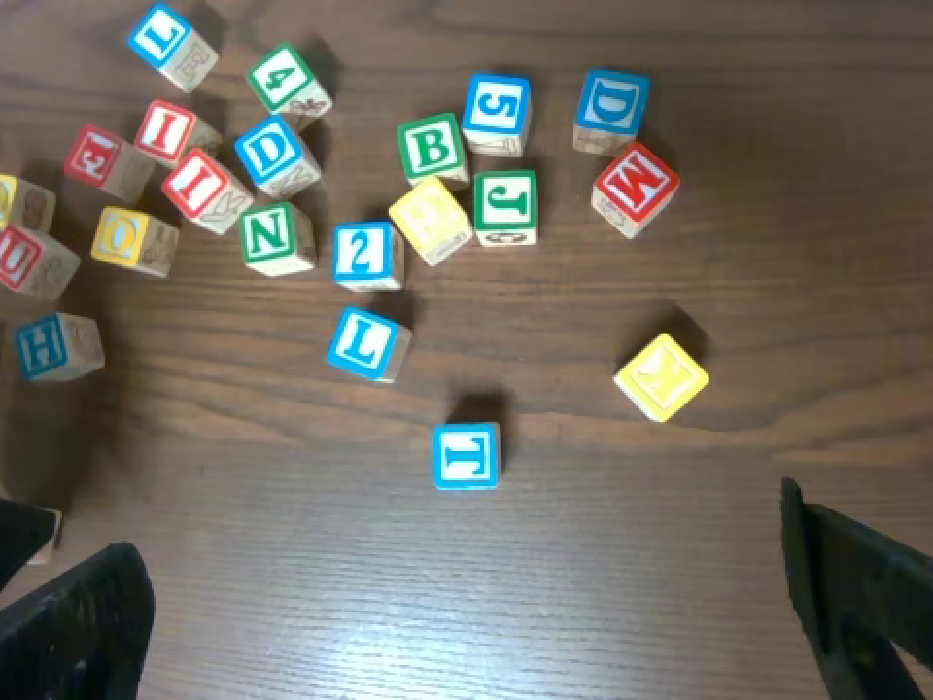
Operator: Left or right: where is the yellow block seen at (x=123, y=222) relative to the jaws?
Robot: left
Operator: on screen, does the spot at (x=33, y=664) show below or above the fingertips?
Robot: below
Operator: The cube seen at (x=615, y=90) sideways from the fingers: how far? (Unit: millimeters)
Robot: right: 80mm
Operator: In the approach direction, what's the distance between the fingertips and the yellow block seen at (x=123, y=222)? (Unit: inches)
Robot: ~10.6in
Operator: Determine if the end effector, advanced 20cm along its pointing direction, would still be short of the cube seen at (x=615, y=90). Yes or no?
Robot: yes
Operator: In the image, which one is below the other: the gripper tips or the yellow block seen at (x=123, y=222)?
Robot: the gripper tips
